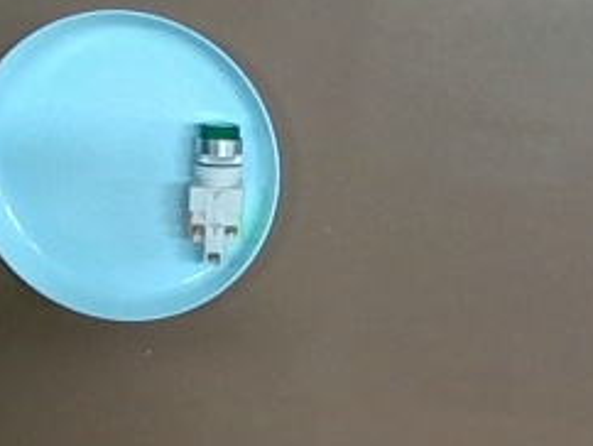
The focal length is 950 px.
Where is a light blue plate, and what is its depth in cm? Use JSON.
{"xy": [91, 109], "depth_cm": 56.4}
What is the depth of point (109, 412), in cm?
62.0
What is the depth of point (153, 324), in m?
0.603
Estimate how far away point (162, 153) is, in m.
0.571
